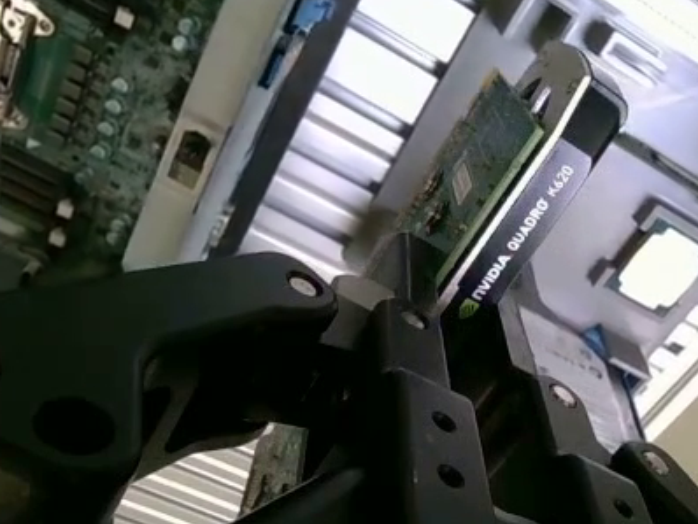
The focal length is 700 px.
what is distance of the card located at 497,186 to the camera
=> 12.9 centimeters.
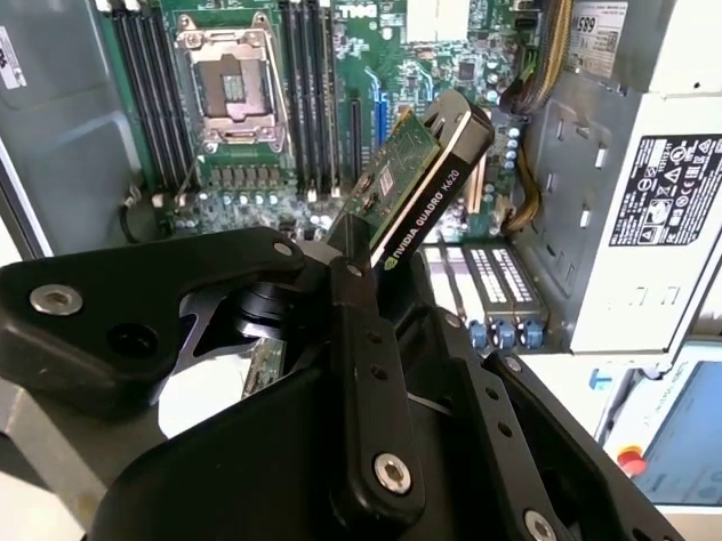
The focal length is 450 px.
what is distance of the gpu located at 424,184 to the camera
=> 13.0 centimeters.
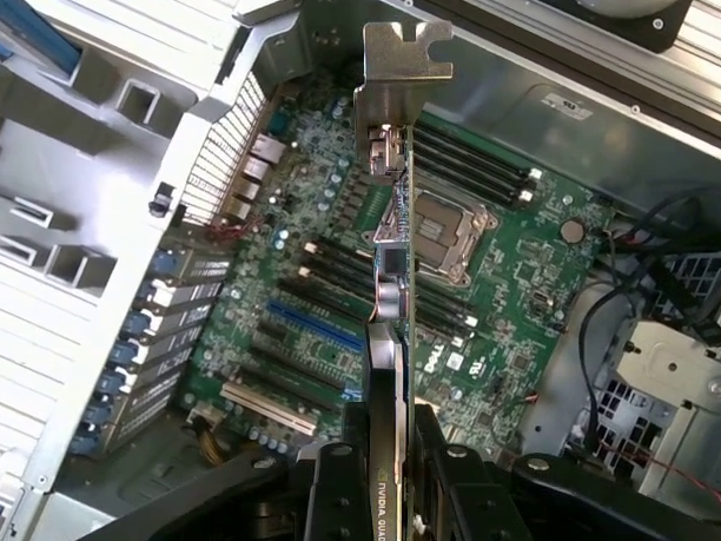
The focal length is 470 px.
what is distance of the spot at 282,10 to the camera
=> 26.2 centimeters.
